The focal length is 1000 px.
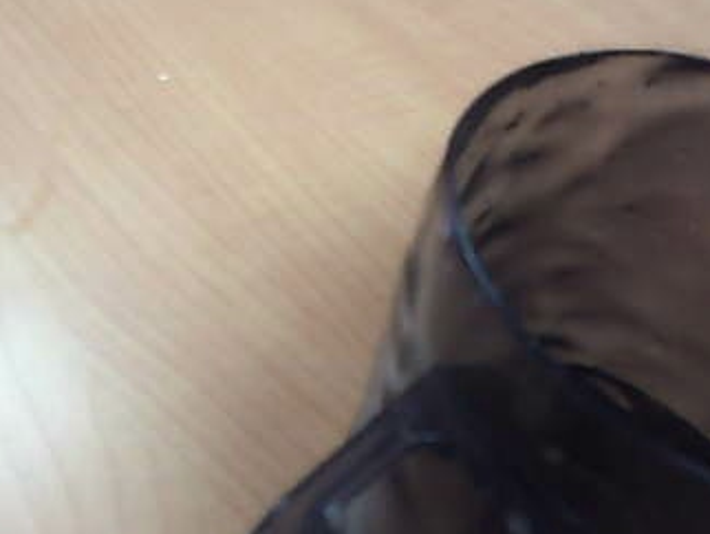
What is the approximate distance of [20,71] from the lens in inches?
10.56

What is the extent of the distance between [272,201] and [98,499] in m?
0.096

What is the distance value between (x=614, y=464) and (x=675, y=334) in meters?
0.091

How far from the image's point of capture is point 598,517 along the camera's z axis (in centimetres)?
8.9

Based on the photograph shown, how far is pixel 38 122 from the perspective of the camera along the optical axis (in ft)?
0.835

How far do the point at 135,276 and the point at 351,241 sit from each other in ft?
0.181

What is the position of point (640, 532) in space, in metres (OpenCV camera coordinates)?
(0.025, 0.023, 0.088)

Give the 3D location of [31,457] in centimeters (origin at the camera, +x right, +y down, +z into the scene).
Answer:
(-6.1, 3.6, 18.4)

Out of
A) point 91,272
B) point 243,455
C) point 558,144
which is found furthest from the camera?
point 91,272

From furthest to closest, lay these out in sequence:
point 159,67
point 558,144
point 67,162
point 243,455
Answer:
1. point 159,67
2. point 67,162
3. point 243,455
4. point 558,144

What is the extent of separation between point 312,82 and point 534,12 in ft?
0.331

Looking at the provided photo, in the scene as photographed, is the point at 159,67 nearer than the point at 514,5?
Yes

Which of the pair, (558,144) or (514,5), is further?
(514,5)

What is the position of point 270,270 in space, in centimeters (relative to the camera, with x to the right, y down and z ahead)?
(-2.0, 0.1, 23.5)

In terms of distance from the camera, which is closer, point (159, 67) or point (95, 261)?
point (95, 261)

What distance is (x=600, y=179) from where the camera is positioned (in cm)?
15.7

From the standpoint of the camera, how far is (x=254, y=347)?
21.6cm

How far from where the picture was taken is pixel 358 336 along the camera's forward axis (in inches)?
8.87

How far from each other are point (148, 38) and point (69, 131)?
5.1 cm

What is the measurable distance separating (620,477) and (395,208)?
17.8 centimetres

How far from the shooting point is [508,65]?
0.324 meters

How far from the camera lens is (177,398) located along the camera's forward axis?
202 mm

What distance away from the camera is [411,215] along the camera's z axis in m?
0.260
